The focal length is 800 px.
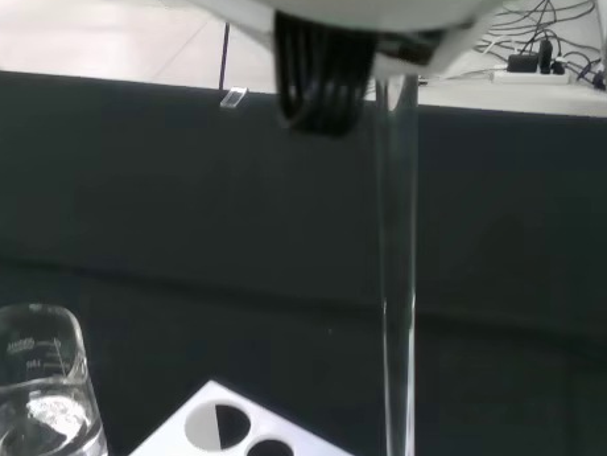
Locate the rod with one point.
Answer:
(397, 315)

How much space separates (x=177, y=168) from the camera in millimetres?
756

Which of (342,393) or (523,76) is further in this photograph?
(523,76)

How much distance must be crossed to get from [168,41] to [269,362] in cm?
263.8

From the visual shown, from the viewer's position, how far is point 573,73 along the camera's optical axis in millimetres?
2649

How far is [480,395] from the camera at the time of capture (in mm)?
511

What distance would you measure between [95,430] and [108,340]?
4.54 inches

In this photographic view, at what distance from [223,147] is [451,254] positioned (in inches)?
10.50

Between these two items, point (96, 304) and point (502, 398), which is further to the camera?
point (96, 304)

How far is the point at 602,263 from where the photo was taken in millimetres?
620

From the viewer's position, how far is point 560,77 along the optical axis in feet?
8.519

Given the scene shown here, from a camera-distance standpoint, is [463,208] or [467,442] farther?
[463,208]

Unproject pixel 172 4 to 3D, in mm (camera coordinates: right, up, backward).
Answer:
(-542, 922, -3328)

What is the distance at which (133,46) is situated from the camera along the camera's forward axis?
298.1cm

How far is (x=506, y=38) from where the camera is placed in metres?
2.922

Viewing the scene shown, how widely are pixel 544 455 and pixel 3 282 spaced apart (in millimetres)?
408

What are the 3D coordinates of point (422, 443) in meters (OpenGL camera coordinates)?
(0.070, -0.127, -0.480)

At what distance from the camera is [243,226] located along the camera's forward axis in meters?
0.672
